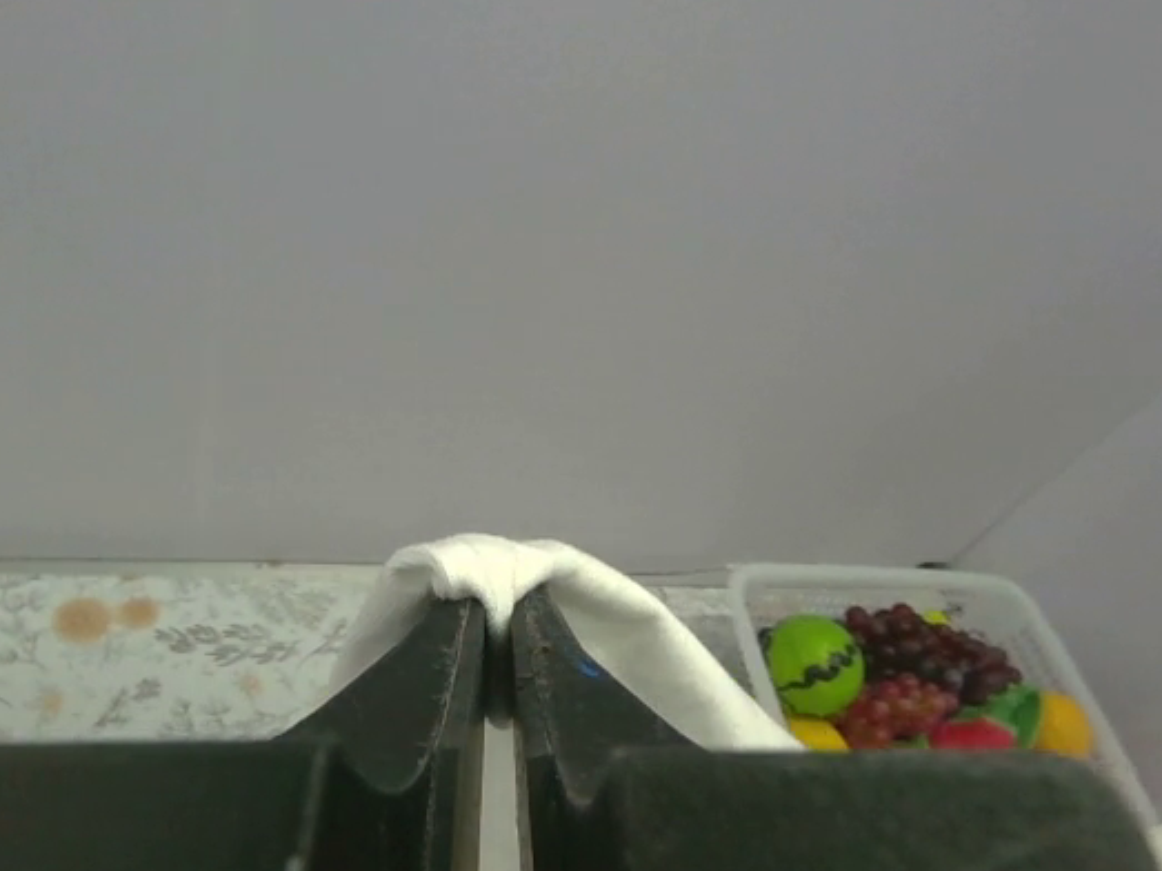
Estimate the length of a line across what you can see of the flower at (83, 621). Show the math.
Physical span ≈ 4.1 cm
Endpoints: (52, 621), (109, 621)
Span in pixels = 109 - 52 = 57 px
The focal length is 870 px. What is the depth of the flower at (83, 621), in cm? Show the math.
Distance = focal length · physical span / span in pixels = 870 · 4.1 / 57 = 62.6 cm
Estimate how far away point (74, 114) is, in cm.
43.4
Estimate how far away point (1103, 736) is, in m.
0.762
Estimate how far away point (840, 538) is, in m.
0.921
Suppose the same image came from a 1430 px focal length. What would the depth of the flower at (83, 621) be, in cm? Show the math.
Distance = focal length · physical span / span in pixels = 1430 · 4.1 / 57 = 102.9 cm
